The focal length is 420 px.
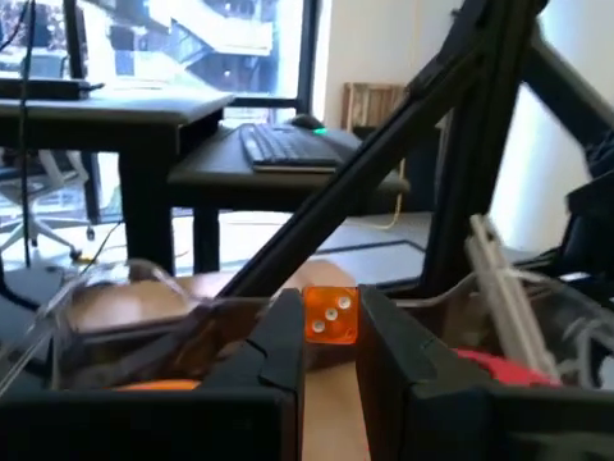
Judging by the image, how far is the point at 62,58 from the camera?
251.4 centimetres

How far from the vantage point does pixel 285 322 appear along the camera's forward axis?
0.084 meters

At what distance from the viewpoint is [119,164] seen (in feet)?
1.929

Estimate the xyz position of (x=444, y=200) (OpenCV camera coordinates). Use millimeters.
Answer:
(104, -23, 324)

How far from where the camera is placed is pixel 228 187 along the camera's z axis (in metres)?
0.591

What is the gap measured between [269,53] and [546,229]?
7.585 ft

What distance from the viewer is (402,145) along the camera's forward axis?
0.898ft

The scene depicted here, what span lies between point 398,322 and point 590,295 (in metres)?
0.463

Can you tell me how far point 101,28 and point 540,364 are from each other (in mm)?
3146

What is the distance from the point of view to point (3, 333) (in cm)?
24.2

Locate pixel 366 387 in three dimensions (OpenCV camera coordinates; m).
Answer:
(0.012, 0.031, 0.082)

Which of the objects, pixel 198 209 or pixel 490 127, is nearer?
pixel 490 127

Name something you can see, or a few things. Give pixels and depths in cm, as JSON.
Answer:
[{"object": "small orange die", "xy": [330, 315], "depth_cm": 9.9}]

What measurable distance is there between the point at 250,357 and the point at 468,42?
0.276m

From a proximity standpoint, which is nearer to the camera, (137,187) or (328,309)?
(328,309)

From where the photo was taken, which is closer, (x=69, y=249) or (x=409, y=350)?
(x=409, y=350)

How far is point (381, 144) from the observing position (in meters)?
0.272

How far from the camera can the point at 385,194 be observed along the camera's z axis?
0.607 metres
